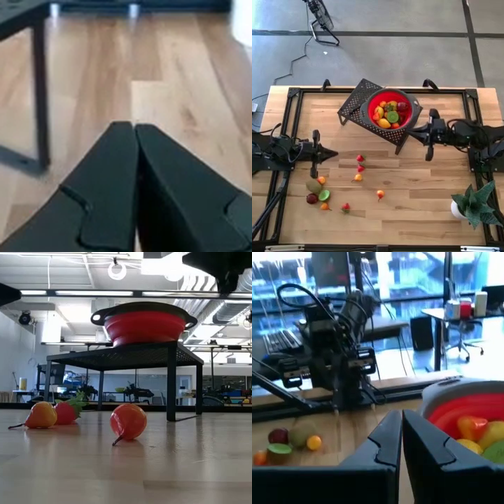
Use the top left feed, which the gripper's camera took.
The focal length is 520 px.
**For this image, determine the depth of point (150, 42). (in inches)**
approx. 24.7 inches

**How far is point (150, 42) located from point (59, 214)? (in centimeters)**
approx. 57.1 centimeters

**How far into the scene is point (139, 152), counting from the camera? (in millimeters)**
approx. 93 millimeters

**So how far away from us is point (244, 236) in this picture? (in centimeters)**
approx. 6.5 centimeters

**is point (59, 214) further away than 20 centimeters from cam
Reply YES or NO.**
NO

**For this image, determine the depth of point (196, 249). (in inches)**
approx. 2.6 inches

